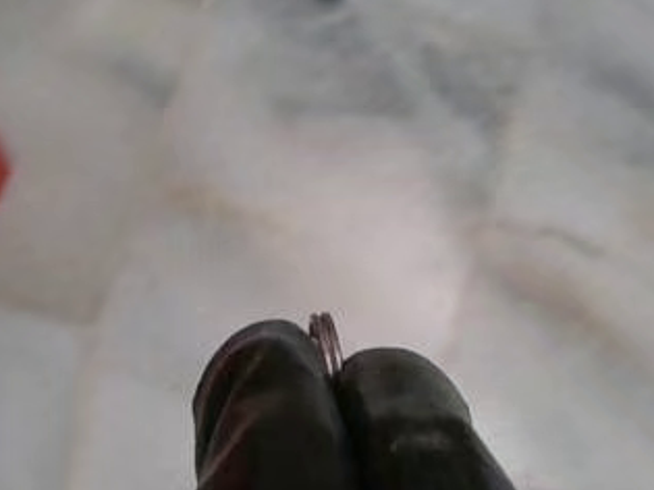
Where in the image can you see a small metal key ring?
[327, 335]

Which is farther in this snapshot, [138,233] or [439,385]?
[138,233]

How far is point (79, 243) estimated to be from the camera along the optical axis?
0.64 m

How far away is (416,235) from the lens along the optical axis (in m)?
0.68

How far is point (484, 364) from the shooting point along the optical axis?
0.67 m

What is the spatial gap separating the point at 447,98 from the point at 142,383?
0.34 m

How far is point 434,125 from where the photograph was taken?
70.6 cm

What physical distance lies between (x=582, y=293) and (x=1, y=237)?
0.47 metres

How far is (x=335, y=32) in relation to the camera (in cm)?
70.8

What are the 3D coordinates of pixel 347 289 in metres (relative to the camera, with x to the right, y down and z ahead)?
(0.014, 0.036, 0.664)

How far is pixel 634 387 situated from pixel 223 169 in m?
0.38

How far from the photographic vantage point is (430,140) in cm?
70.2

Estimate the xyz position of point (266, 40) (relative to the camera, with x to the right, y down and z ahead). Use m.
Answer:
(-0.052, -0.166, 0.698)

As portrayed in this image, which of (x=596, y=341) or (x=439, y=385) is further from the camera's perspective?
(x=596, y=341)

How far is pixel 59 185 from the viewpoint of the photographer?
25.46 inches

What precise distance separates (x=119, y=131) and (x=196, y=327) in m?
0.17

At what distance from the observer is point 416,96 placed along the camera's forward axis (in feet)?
2.32
